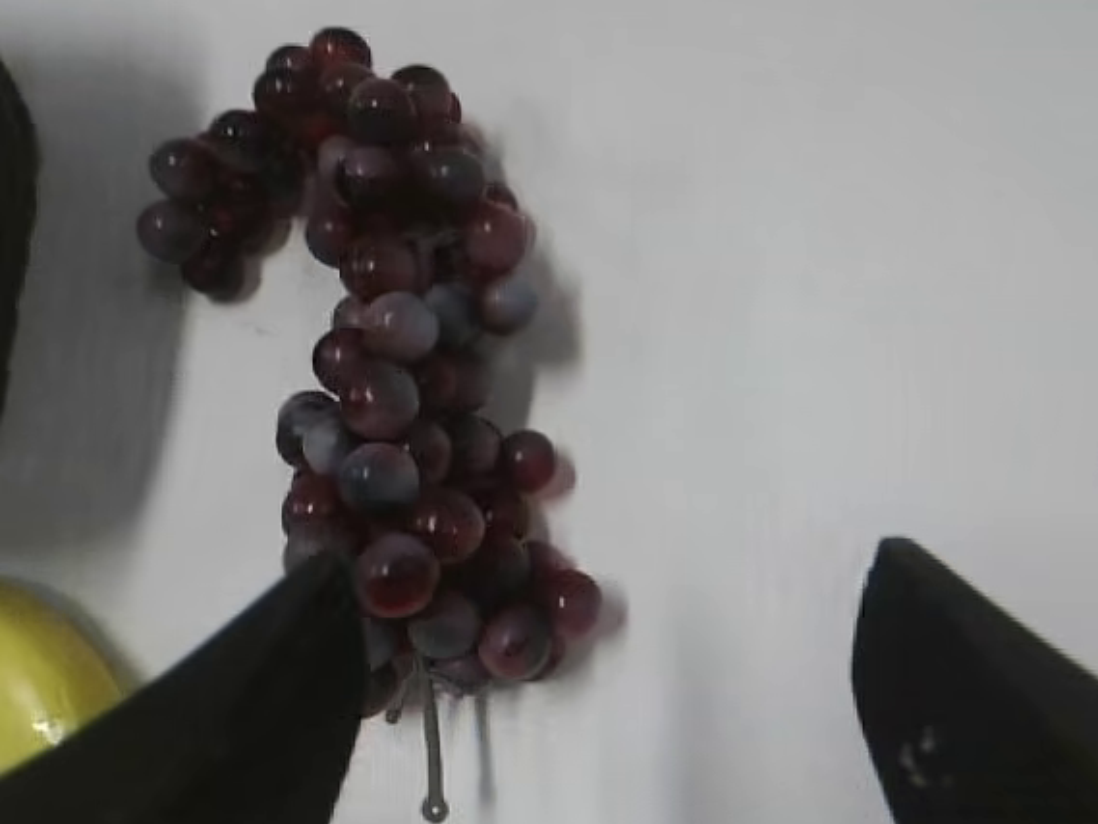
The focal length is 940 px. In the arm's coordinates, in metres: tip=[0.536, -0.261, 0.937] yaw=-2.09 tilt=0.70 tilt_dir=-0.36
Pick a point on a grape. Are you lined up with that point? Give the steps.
Grape: pixel (396, 568)
Going straight down, the gripper lands at: (678, 657)
Gap right in the picture ≈ -0.060 m
Gap up in the picture ≈ 0.020 m
Picture right, in the arm's axes = (cos(yaw), sin(yaw)) = (cos(-2.09), sin(-2.09)) = (-0.496, -0.868)
Picture up, in the arm's axes = (-sin(yaw), cos(yaw)) = (0.868, -0.496)
Move = gap right * picture right + gap up * picture up = -0.060 * (-0.496, -0.868) + 0.020 * (0.868, -0.496) = (0.047, 0.042) m
Goal = tip + move = (0.536, -0.261) + (0.047, 0.042) = (0.583, -0.219) m
Length of the move = sqrt(0.047^2 + 0.042^2) = 0.063 m
Lined up (within 0.02 m)? 0.063 >= 0.02, so no
